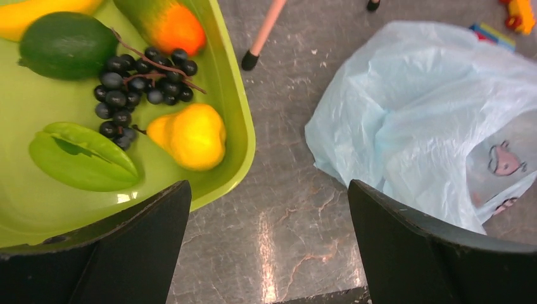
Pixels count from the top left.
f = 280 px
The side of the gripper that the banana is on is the left.
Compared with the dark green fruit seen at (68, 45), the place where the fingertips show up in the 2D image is lower.
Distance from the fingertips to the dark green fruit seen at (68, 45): 26 cm.
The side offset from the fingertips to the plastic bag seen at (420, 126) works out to 15 cm to the right.
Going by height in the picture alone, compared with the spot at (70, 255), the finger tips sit higher.
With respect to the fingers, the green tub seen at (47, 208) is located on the left.
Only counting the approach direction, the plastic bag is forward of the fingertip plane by 11 cm.
